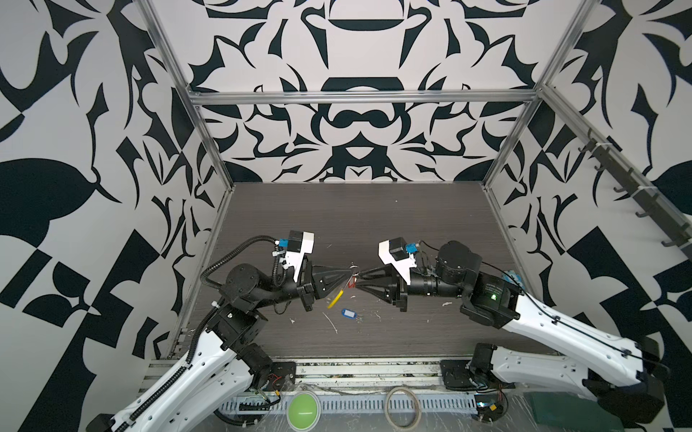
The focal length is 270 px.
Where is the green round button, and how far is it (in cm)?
(303, 411), 68.9 cm
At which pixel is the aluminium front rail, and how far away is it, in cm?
(336, 375), 76.2 cm
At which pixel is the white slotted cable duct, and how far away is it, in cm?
(425, 402), 72.1 cm
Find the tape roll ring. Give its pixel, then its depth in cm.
(419, 409), 68.8 cm
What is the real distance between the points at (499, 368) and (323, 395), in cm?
44.3
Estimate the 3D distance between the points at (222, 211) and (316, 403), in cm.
84.1
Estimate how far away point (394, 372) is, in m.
0.765
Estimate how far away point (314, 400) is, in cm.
70.0
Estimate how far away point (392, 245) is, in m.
0.480
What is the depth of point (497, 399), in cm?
72.6
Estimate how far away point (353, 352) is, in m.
0.802
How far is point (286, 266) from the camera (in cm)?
50.8
